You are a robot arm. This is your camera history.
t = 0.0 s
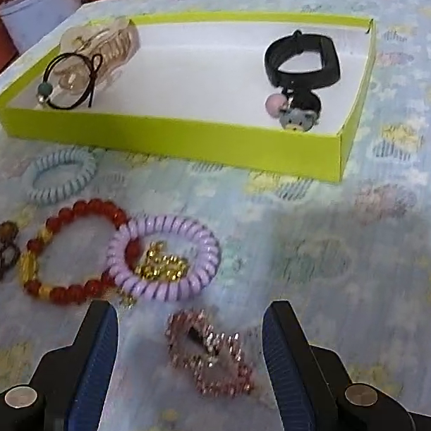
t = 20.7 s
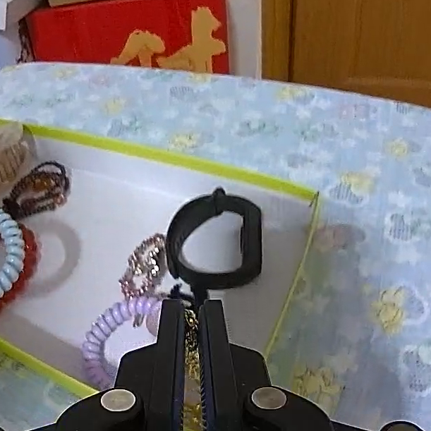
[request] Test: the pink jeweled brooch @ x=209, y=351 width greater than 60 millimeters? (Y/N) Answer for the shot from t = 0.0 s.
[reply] N
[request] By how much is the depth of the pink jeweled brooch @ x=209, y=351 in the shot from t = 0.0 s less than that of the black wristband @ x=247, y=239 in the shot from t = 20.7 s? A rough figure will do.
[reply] 58 millimeters
